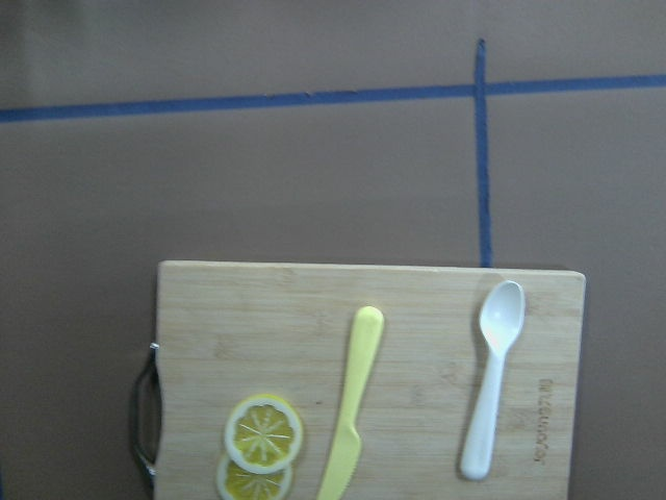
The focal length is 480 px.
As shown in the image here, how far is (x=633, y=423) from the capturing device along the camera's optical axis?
404mm

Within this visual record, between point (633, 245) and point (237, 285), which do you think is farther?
point (633, 245)

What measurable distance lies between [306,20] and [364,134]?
3.84 inches

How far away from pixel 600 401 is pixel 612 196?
0.170m

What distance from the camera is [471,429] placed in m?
0.379

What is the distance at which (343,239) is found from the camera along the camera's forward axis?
38.4 cm

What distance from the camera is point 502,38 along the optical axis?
38.0 centimetres

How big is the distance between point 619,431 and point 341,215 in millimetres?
295

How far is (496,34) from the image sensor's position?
0.380m

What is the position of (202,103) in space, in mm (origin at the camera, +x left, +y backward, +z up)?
(101, -372, 115)

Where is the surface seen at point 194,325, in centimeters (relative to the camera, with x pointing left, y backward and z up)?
(10.6, -37.0, -5.5)

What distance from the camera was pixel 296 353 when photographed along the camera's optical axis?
0.373 m

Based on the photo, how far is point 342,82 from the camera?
37.6 centimetres

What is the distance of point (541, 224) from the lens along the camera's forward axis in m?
0.392

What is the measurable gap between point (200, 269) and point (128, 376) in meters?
0.105

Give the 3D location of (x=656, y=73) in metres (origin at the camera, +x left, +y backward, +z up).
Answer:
(-0.260, -0.388, 0.145)

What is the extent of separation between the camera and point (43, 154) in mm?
368

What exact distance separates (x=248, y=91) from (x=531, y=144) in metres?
0.227

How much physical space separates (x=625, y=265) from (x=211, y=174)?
1.124 ft
